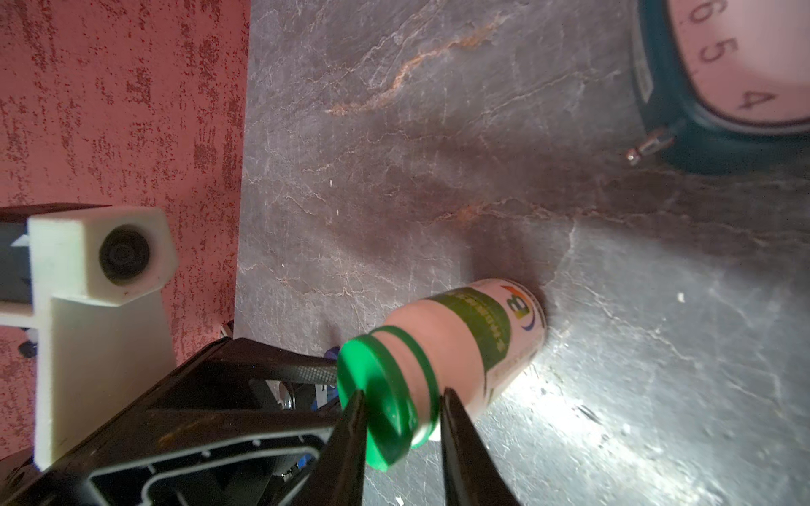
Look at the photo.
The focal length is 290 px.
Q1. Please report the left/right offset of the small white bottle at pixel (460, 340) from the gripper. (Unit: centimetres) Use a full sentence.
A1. I need to move sideways to line up with the small white bottle at pixel (460, 340), and the move is 2.3 centimetres right.

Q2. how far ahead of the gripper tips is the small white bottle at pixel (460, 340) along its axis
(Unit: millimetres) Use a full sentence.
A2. The forward offset of the small white bottle at pixel (460, 340) from the gripper's fingertips along the tool axis is 16 millimetres.

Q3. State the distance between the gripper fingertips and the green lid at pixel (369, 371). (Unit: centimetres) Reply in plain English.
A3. Straight-line range from the fingertips to the green lid at pixel (369, 371): 1.7 centimetres.

